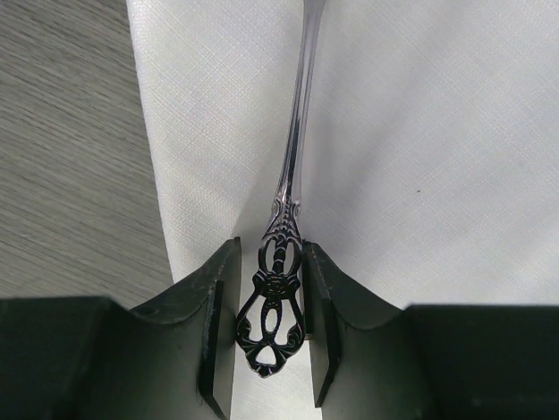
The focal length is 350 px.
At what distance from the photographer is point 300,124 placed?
0.429 feet

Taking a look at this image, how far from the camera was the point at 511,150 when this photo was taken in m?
0.131

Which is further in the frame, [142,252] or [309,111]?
[142,252]

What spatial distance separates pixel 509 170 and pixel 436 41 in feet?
0.186

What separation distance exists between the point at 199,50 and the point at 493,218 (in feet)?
0.432

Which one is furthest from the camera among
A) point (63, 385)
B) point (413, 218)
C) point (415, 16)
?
point (413, 218)

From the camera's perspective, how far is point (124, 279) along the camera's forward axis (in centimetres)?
16.5

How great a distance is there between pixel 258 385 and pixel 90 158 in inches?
5.14

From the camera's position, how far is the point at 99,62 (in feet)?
0.441

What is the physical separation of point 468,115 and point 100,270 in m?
0.170

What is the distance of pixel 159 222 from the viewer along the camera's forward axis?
0.505ft

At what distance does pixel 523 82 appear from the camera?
4.88 inches

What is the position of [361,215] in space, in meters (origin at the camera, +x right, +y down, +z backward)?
(0.034, 0.002, -0.144)

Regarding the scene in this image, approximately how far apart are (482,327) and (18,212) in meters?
0.186

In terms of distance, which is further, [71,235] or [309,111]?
[71,235]

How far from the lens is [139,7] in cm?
12.4

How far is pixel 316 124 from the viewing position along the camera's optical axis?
0.134 meters

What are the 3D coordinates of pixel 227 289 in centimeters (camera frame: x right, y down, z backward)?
(-1.3, 2.0, -8.9)

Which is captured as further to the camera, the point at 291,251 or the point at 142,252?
the point at 142,252

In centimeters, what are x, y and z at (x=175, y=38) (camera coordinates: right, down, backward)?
(-3.8, -6.3, -12.6)

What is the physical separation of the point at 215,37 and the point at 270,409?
17.4 cm

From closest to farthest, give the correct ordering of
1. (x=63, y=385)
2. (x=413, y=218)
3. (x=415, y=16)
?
1. (x=63, y=385)
2. (x=415, y=16)
3. (x=413, y=218)

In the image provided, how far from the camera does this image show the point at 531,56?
0.121 metres
